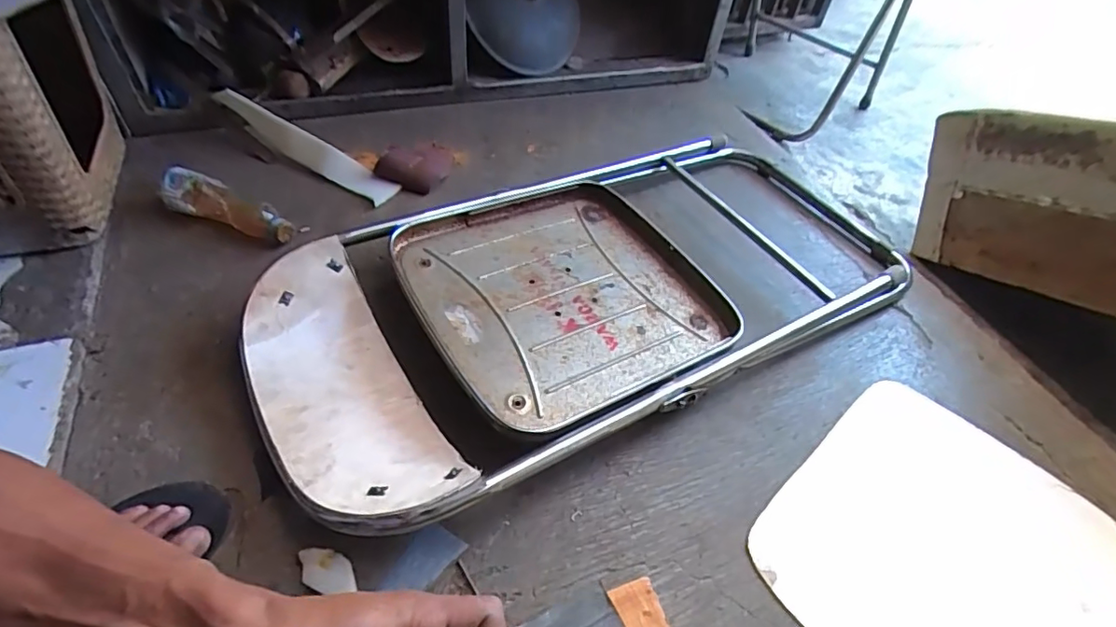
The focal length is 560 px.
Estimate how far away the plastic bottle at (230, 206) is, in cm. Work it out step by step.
Endpoints: (161, 184), (295, 229)
True span ≈ 21.2 cm
Apparent span = √((295 − 161)² + (229 − 184)²) = 141 px
Distance = focal length × true span ÷ apparent span = 560 × 21.2 ÷ 141 = 84.2 cm
